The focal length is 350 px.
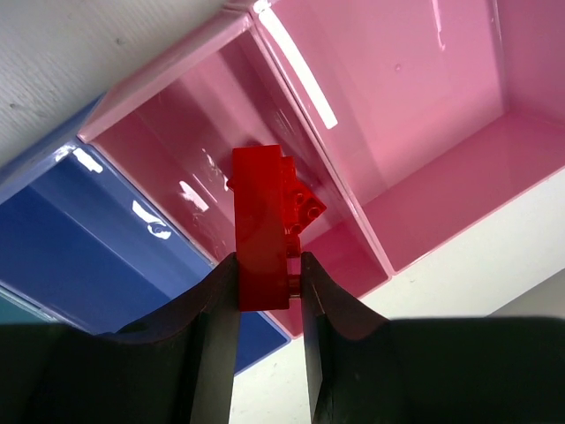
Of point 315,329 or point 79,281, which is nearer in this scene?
point 315,329

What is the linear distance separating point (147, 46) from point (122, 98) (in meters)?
0.068

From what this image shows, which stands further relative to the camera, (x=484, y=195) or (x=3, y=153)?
(x=484, y=195)

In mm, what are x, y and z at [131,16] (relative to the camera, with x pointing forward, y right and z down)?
(170, -75, -97)

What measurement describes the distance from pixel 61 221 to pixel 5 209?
33mm

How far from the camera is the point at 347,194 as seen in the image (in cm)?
17.2

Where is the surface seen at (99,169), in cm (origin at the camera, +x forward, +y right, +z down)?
(20.2, -10.8, -2.6)

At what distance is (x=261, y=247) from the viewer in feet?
0.431

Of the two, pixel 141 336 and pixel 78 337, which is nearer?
pixel 78 337

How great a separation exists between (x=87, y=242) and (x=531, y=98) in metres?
0.304

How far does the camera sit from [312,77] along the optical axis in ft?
0.676

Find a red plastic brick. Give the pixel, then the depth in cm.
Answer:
(261,226), 13.2 cm

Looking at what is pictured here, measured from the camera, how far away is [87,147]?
5.00 inches

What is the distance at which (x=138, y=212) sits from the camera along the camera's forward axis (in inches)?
8.73

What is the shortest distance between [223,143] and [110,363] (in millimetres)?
183

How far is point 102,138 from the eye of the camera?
0.435ft

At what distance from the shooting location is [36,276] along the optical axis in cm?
16.8

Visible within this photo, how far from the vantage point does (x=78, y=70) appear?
175 millimetres

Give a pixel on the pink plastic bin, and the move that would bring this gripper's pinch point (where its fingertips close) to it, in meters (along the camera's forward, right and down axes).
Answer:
(159, 159), offset (0.037, -0.061, -0.049)
